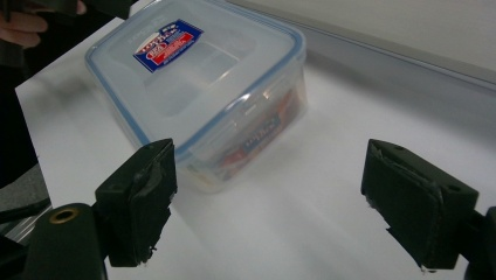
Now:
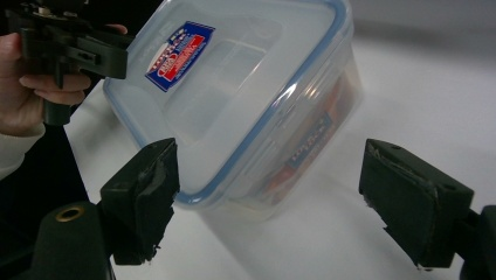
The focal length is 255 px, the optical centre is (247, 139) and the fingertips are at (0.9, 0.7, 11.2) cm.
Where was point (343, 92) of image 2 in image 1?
[292, 102]
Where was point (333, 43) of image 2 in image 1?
[289, 63]
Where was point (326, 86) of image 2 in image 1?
[280, 93]
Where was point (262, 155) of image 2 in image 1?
[225, 132]
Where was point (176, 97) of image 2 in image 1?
[158, 78]
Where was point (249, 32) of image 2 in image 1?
[229, 42]
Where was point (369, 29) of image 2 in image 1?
[319, 60]
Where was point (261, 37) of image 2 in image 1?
[237, 49]
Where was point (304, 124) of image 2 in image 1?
[260, 117]
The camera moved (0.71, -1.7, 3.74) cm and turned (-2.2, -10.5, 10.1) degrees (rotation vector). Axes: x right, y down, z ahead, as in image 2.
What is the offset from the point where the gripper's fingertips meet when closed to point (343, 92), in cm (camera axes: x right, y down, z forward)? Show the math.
Match in image 1: (292, 102)
Lens distortion: small
Without the rotation = (292, 102) rotated by (2.2, 10.5, -10.1) degrees = (334, 78)
Shift in y = 78 - 92 = -14 px
Pixels from centre = 78 - 139 = -61 px
Depth = (focal length × move down - pixels from centre × move ahead) / shift = (255 × (-1.7) - (-61) × 3.74) / (-14) = (-433.5 - (-228.14)) / (-14) = -205.36 / (-14) = 14.7 cm
Right of the camera = (x - centre x) × depth / focal length = (343 - 247) × 14.7 / 255 = 5.5 cm
Down from the camera = (y - centre y) × depth / focal length = (92 - 139) × 14.7 / 255 = -2.7 cm
From the fingertips = (right, down, depth) - fingertips = (5.5, -2.7, 14.7) - (0.9, 0.7, 11.2) = (4.6, -3.4, 3.5) cm
Would closing now pinch that exact spot? no
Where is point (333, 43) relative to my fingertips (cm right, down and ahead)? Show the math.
Match in image 1: (289, 63)
Lens distortion: small
Without the rotation = (289, 63) rotated by (2.2, 10.5, -10.1) degrees = (324, 38)
Shift in x = 324 - 333 = -9 px, too small to triangulate
Estimated depth ≈ 10.9 cm
Right of the camera = (x - centre x) × depth / focal length = (333 - 247) × 10.9 / 255 = 3.7 cm
Down from the camera = (y - centre y) × depth / focal length = (43 - 139) × 10.9 / 255 = -4.1 cm
From the fingertips = (right, down, depth) - fingertips = (3.7, -4.1, 10.9) - (0.9, 0.7, 11.2) = (2.8, -4.8, -0.3) cm
Would closing now pinch that exact spot? no
